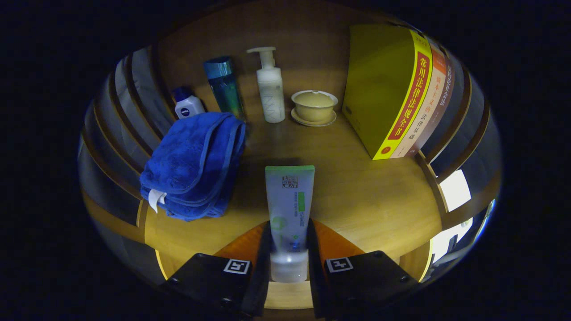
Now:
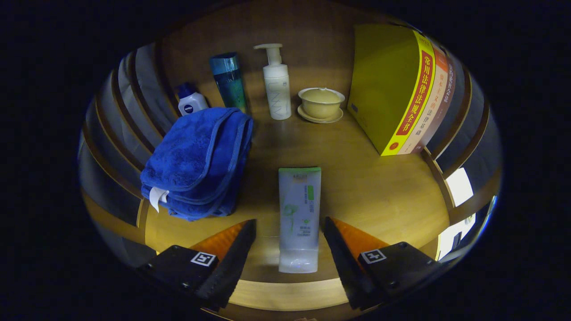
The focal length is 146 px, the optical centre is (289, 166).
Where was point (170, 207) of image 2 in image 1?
[167, 209]
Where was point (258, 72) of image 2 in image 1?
[252, 75]
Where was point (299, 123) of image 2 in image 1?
[293, 126]
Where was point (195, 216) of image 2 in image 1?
[191, 216]
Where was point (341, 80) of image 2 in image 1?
[335, 82]
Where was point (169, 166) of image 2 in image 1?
[166, 169]
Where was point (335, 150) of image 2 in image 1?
[327, 153]
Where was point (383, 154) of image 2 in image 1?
[375, 158]
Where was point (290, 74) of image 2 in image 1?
[283, 77]
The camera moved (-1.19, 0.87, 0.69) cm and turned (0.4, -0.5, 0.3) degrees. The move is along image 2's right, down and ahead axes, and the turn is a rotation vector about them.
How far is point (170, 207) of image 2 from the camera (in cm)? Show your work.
Same point in image 1: (167, 209)
Lens distortion: too large to triangulate
Estimated depth ≈ 13.7 cm
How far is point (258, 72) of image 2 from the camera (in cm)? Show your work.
Same point in image 1: (252, 75)
Lens distortion: too large to triangulate
Estimated depth ≈ 24.6 cm
